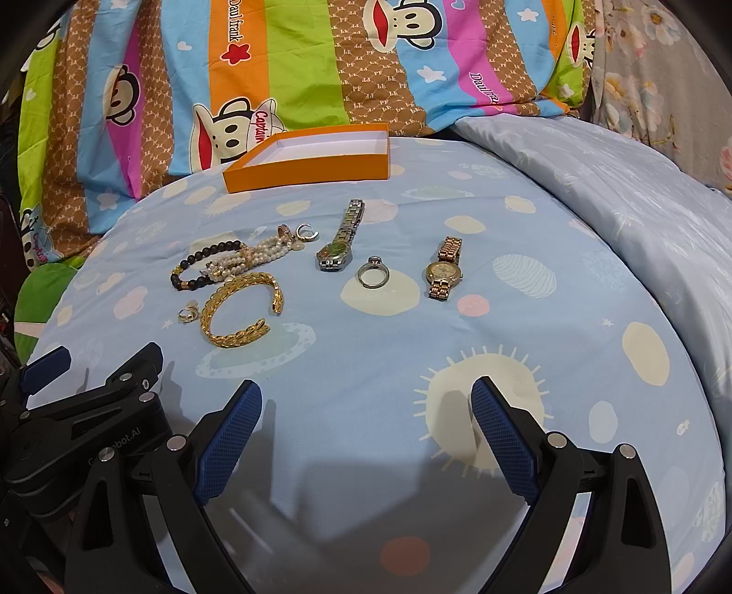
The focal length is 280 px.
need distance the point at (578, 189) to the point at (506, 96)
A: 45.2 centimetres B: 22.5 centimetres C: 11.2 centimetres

A: 45.2 centimetres

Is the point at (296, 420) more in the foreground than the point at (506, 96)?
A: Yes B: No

A: Yes

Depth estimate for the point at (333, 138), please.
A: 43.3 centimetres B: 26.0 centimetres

A: 43.3 centimetres

